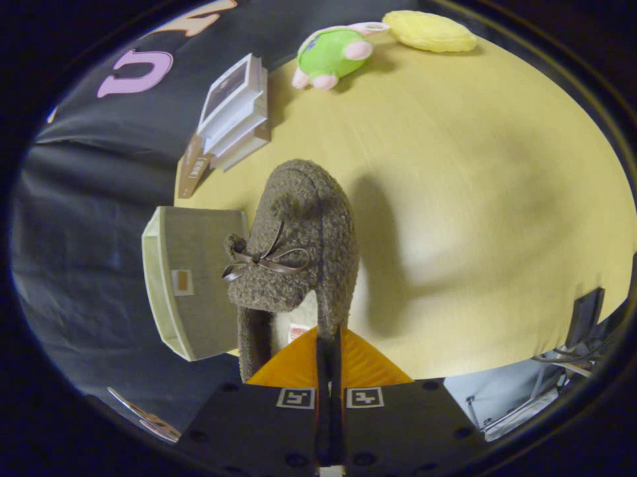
Query: What's the range from the camera to the yellow table seen at column 487, row 199 in cm? Round it.
Result: ~19 cm
Query: Measure the brown box seen at column 193, row 165 to the yellow table seen at column 487, row 199, straight line. Give it in cm. Round it.
Result: ~59 cm
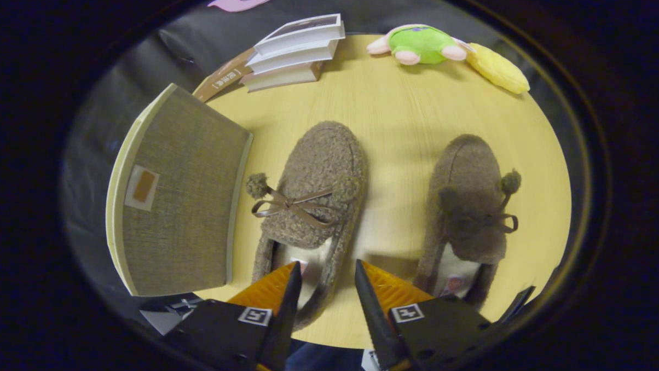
Query: What's the range from the camera to the storage box seen at column 180, row 194 in cm? Round it.
Result: ~15 cm
Query: Measure the storage box seen at column 180, row 194 to point column 403, row 91, straight line. Give it in cm. Round it.
Result: ~36 cm
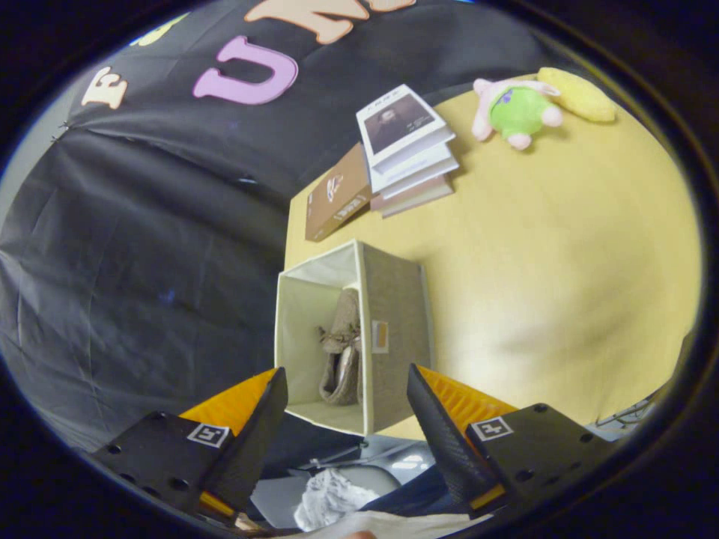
Query: What's the range from the camera to point column 224, row 353 in cm? Round it.
Result: ~66 cm
Query: Measure point column 264, row 192 to the brown book seen at column 337, row 195, straight line. Give it in cm. Round it.
Result: ~58 cm
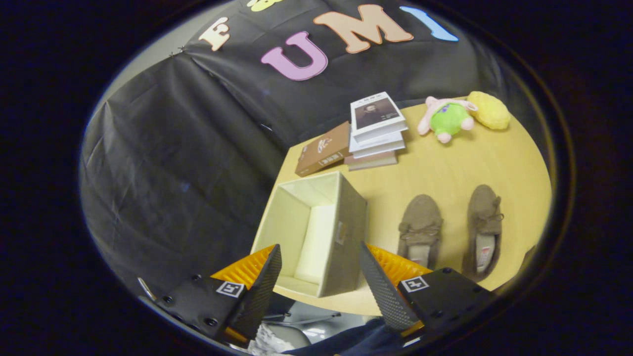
Query: What's the range from the camera to point column 384, row 213 in cm? Round it.
Result: ~38 cm
Query: Measure point column 214, row 104 to the storage box seen at column 316, row 232, straight line. Give it in cm. Round it.
Result: ~94 cm
